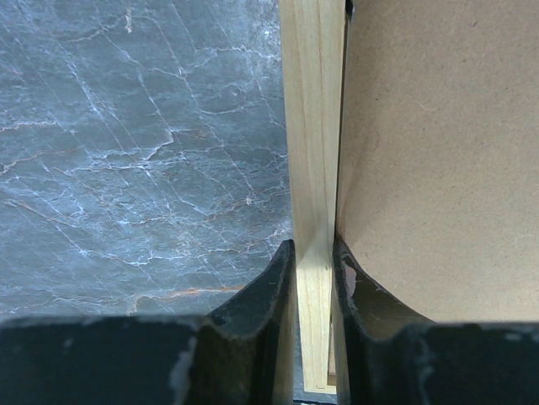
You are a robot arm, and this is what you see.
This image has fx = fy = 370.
<question>Compute the lateral displacement of the brown board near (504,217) from the center of the fingertips.</question>
<answer>Right 6.8 centimetres.</answer>
<question>What is the remaining forward travel for the fingers to reach the wooden strip near (302,90)?</question>
<answer>1.2 centimetres.</answer>
<question>Does the hand's line of travel pass the wooden strip near (302,90) at a distance of 3 centimetres or less? Answer yes or no.</question>
<answer>No.</answer>
